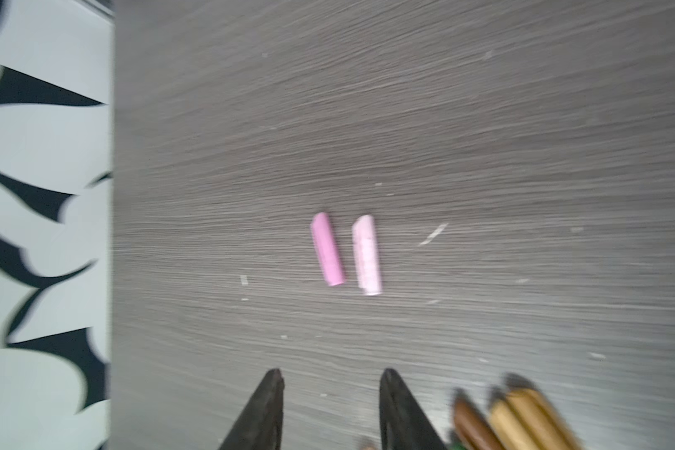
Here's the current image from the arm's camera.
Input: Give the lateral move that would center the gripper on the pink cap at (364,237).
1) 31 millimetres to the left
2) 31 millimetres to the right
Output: 2
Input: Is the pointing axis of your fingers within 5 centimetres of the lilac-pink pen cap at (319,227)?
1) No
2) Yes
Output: 2
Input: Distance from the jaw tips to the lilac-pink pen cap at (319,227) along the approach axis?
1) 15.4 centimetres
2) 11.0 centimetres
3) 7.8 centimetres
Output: 1
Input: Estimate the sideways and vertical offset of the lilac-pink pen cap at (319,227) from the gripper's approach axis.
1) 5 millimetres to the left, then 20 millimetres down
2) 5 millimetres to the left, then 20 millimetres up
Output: 1
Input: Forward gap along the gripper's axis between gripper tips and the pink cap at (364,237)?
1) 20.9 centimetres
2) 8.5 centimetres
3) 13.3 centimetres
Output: 3
